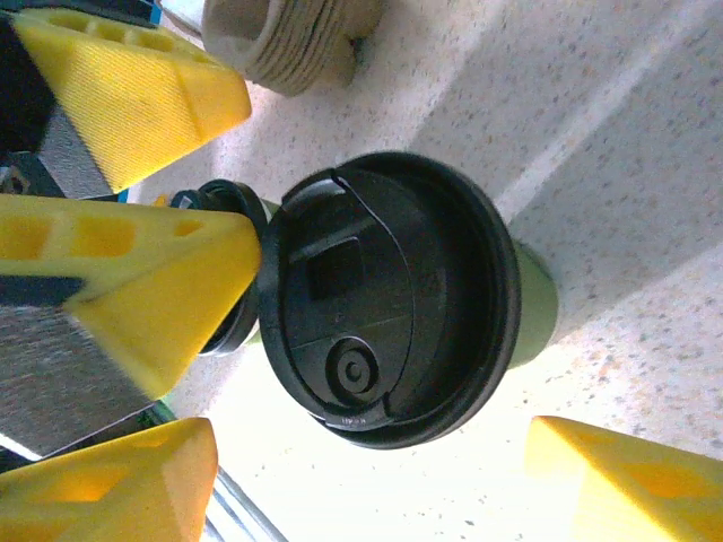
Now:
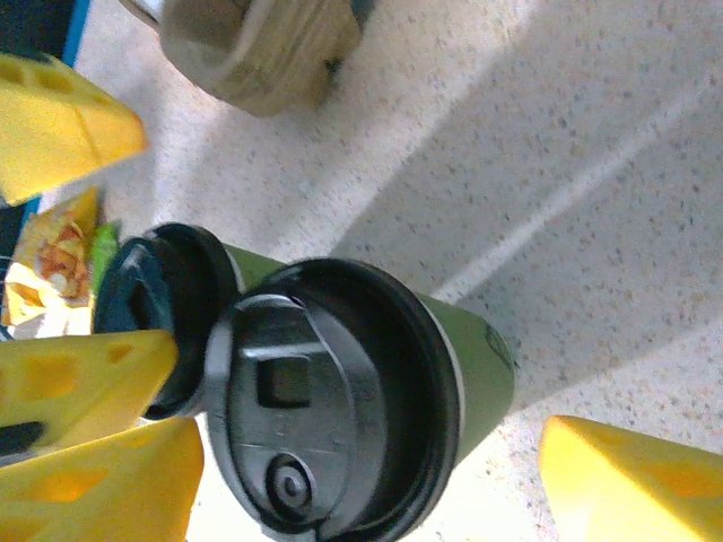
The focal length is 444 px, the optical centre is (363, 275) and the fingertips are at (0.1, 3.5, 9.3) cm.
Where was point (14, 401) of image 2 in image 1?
[56, 254]
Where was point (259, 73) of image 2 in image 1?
[285, 51]
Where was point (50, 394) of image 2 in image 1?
[99, 254]
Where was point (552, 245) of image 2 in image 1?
[572, 167]
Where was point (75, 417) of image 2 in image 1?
[124, 280]
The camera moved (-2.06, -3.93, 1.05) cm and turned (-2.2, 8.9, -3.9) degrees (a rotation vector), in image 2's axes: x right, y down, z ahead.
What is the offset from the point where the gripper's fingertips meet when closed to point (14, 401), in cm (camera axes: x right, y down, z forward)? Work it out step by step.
Match in image 1: (56, 254)
Lens distortion: small
Without the rotation = (56, 254) rotated by (2.2, -8.9, 3.9) degrees = (-57, 207)
Disparity in y = 207 - 401 = -194 px
Pixels from centre = 207 - 275 = -68 px
Depth = (focal length × move down - pixels from centre × move ahead) / disparity = (444 × (-3.93) - (-68) × 1.05) / (-194) = (-1744.92 - (-71.4)) / (-194) = -1673.52 / (-194) = 8.6 cm
Right of the camera = (x - centre x) × depth / focal length = (14 - 363) × 8.6 / 444 = -6.8 cm
Down from the camera = (y - centre y) × depth / focal length = (401 - 275) × 8.6 / 444 = 2.4 cm
From the fingertips = (right, down, depth) - fingertips = (-6.8, 2.4, 8.6) - (0.1, 3.5, 9.3) = (-6.9, -1.1, -0.7) cm
Between the fingers? no
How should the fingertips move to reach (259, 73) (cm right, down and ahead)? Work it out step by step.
Match in image 1: (285, 51)
Lens distortion: small
Without the rotation = (285, 51) rotated by (2.2, -8.9, 3.9) degrees = (226, 12)
Disparity in y = 12 - 73 = -61 px
Pixels from centre = 12 - 275 = -263 px
Depth = (focal length × move down - pixels from centre × move ahead) / disparity = (444 × (-3.93) - (-263) × 1.05) / (-61) = (-1744.92 - (-276.15)) / (-61) = -1468.77 / (-61) = 24.1 cm
Right of the camera = (x - centre x) × depth / focal length = (259 - 363) × 24.1 / 444 = -5.6 cm
Down from the camera = (y - centre y) × depth / focal length = (73 - 275) × 24.1 / 444 = -11.0 cm
From the fingertips = (right, down, depth) - fingertips = (-5.6, -11.0, 24.1) - (0.1, 3.5, 9.3) = (-5.7, -14.5, 14.8) cm
Between the fingers? no
